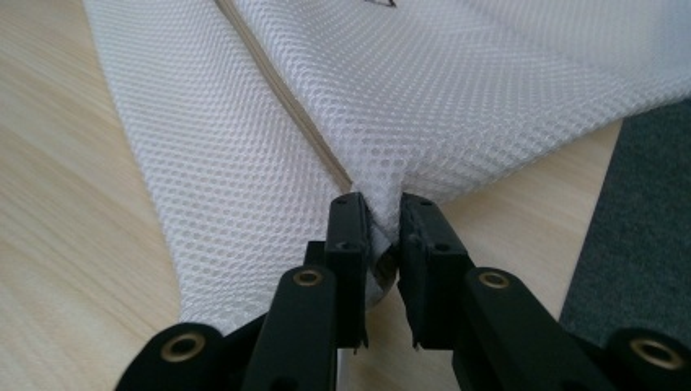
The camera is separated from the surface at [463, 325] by 7 cm.
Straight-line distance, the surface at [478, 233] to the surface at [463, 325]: 7 cm.
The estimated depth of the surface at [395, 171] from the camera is 11 cm.
